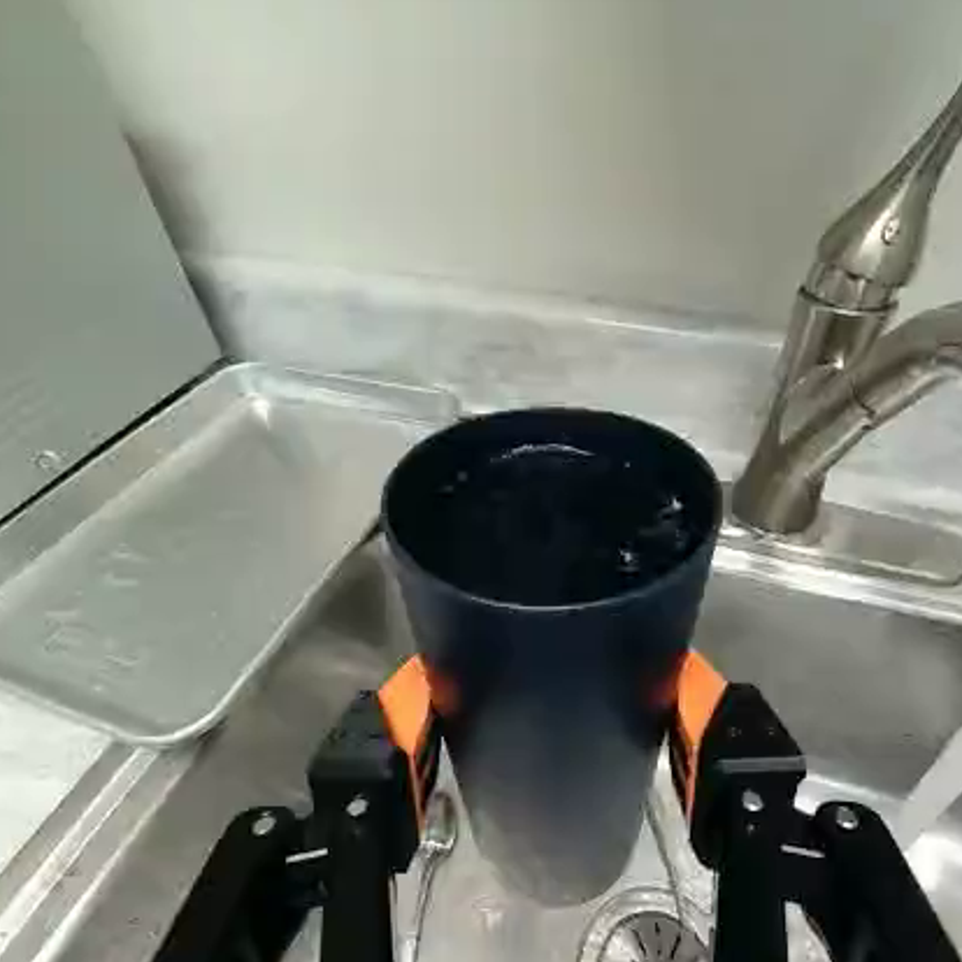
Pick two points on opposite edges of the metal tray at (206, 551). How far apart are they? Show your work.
Physical span: about 33.2 cm
Edges: (23, 688), (423, 389)
Span in pixels = sqrt((423 - 23)^2 + (688 - 389)^2) = 499 px
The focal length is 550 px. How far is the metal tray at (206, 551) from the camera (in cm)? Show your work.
Depth = focal length * physical span / span in pixels = 550 * 33.2 / 499 = 36.6 cm
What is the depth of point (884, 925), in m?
0.097
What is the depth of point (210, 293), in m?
0.497
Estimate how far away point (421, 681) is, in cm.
15.9
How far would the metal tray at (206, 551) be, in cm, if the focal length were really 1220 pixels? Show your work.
Depth = focal length * physical span / span in pixels = 1220 * 33.2 / 499 = 81.2 cm
